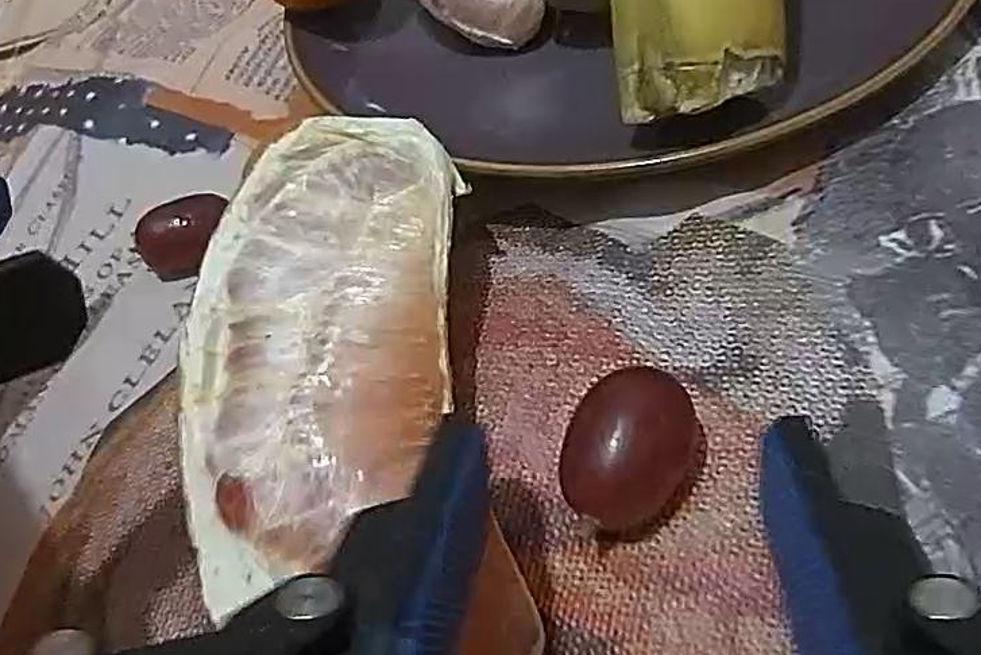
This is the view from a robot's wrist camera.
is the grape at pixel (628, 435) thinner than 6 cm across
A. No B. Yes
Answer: B.
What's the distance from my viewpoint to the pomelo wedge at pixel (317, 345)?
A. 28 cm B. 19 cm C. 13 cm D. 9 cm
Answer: C.
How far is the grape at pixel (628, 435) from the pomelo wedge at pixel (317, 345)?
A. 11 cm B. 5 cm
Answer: B.
